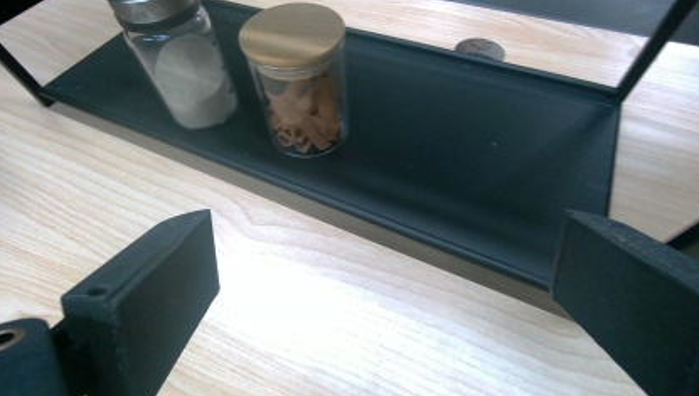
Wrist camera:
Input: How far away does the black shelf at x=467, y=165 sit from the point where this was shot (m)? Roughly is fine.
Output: ~0.27 m
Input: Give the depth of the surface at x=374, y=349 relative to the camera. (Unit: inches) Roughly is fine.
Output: ~8 in
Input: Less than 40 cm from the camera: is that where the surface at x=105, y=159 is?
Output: Yes
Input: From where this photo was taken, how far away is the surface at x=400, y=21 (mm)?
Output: ~392 mm
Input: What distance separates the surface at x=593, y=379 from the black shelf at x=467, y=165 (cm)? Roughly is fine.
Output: ~15 cm
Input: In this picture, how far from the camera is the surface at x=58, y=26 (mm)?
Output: ~426 mm
